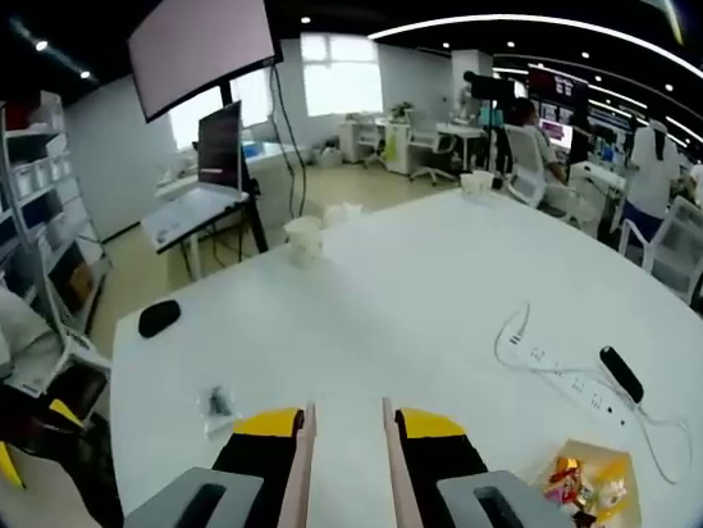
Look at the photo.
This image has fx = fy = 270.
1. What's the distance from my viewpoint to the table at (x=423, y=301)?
The camera is 43.4cm from the table at (x=423, y=301).
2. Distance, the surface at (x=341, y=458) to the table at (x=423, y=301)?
Around 27.8cm, point to point.
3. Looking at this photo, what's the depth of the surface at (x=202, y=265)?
It's about 209.6cm away.
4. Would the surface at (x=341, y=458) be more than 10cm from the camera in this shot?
Yep.
